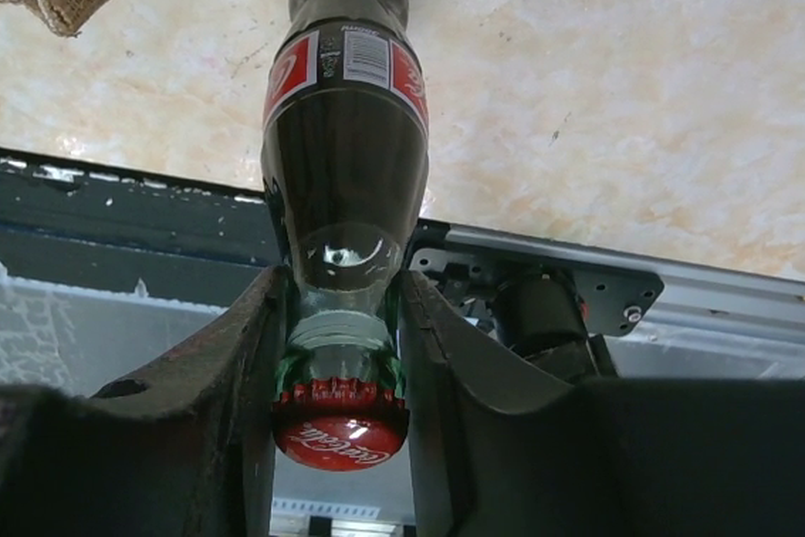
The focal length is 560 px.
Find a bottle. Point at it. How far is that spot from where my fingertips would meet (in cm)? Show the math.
Where the fingertips would meet: at (347, 276), depth ~ 14.9 cm
Bottle: at (344, 154), depth ~ 14.9 cm
Forward = object depth - fingertip depth = 14.9 - 14.9 = 0.0 cm
Right of the fingertips ~ -0.1 cm
Down from the fingertips ~ -3.3 cm
Total distance = sqrt(forward**2 + right**2 + down**2) = sqrt(0.0**2 + (-0.1)**2 + (-3.3)**2) = 3.3 cm
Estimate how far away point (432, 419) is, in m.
0.09
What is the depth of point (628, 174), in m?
0.37
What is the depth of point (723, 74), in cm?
32.2
